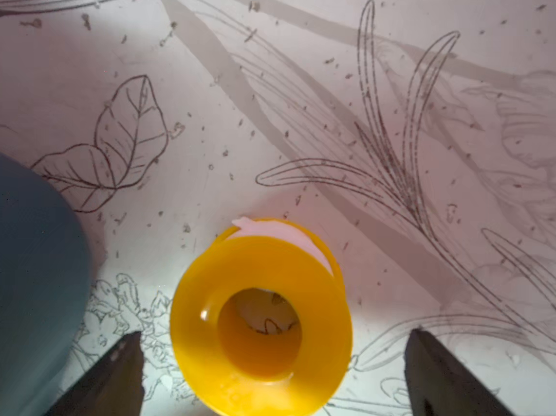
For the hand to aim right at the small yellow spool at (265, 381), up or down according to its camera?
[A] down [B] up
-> [A]
